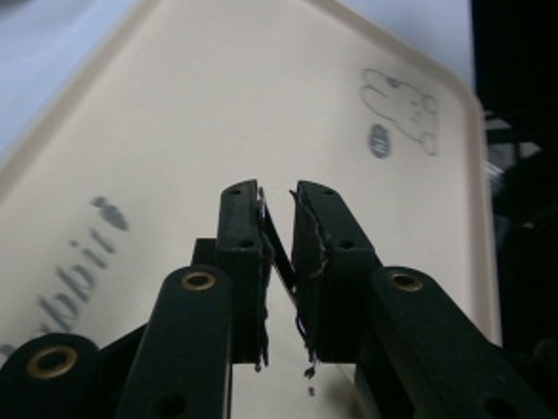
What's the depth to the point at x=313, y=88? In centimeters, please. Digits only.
28.9
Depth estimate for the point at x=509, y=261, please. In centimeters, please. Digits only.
36.8
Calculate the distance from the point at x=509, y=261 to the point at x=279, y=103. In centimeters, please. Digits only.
24.5
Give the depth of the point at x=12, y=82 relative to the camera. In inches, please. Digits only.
7.5
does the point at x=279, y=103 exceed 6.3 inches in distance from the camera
yes
